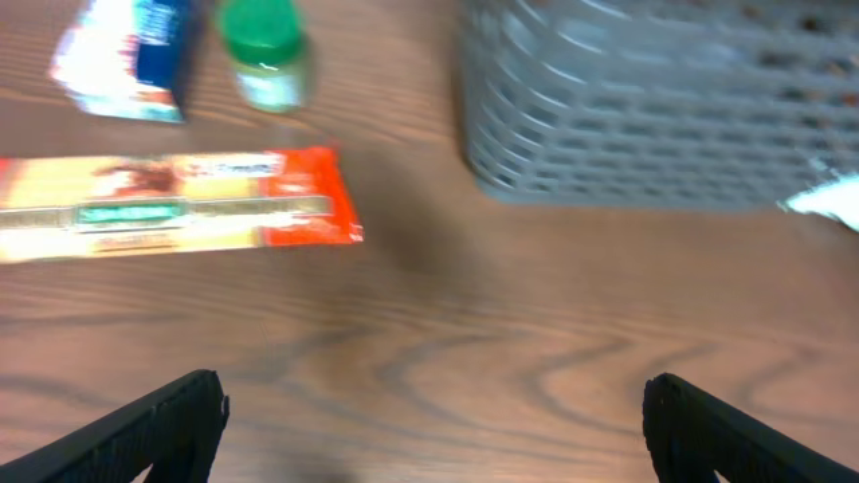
remaining gripper advance to the red spaghetti pack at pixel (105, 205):
0.227 m.
remaining gripper advance to the green-lidded jar:
0.316 m.
the green-lidded jar side-to-side offset relative to the gripper:
Left 0.138 m.
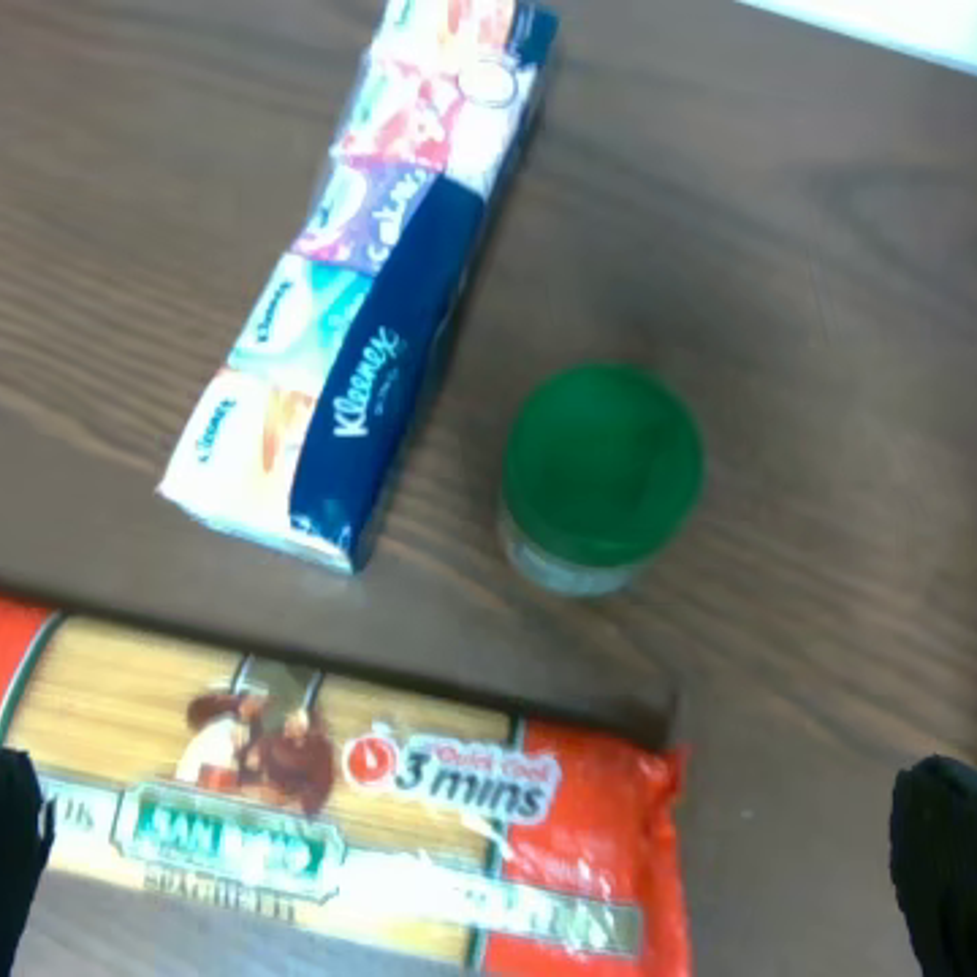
remaining gripper advance to the red spaghetti pack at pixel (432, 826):
0.149 m.
the red spaghetti pack side-to-side offset relative to the gripper:
Left 0.011 m.
